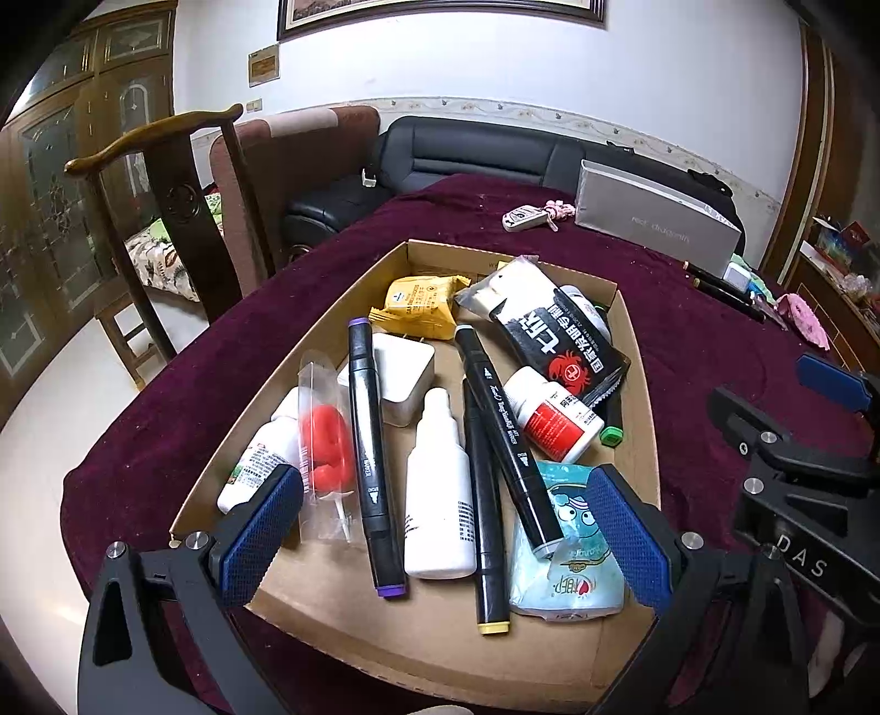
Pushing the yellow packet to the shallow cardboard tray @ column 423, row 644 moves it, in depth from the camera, closer
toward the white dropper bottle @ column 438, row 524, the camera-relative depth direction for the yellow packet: closer
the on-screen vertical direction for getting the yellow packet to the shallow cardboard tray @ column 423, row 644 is down
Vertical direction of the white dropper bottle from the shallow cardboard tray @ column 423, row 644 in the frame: up
